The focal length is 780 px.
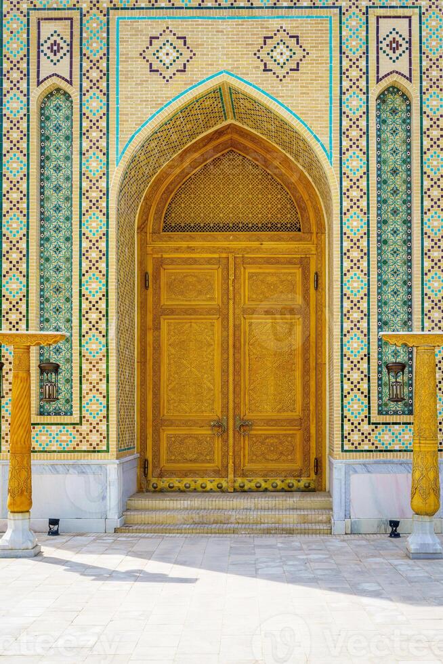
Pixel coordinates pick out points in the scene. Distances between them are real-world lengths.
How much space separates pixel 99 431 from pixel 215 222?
2102 millimetres

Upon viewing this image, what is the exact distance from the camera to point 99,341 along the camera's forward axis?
19.5 ft

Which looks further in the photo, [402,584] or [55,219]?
[55,219]

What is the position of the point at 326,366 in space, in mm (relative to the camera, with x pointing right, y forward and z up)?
(887, 6566, -288)

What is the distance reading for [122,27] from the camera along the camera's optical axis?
6047 millimetres

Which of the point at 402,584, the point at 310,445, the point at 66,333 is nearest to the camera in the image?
the point at 402,584

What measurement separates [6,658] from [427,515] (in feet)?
9.69

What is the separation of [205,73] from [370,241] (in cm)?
181

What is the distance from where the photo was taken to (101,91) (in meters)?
6.02

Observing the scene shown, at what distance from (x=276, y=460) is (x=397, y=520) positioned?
1264 mm

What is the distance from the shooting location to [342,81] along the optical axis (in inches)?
237

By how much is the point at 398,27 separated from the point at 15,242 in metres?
3.39

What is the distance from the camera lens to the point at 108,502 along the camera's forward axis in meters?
5.87

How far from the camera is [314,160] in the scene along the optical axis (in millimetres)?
6168

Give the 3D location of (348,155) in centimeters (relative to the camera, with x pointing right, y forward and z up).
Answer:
(97, 598, 135)

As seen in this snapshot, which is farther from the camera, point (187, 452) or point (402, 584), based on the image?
point (187, 452)

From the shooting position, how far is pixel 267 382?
21.9 feet

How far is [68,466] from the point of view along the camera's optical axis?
19.3 ft

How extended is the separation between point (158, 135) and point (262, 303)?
1.66 m

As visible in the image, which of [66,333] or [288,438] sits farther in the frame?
[288,438]

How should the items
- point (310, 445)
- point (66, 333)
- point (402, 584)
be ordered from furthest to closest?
point (310, 445) → point (66, 333) → point (402, 584)

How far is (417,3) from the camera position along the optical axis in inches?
237

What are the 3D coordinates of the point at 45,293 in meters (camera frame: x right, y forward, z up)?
(-1.36, 6.01, 0.30)
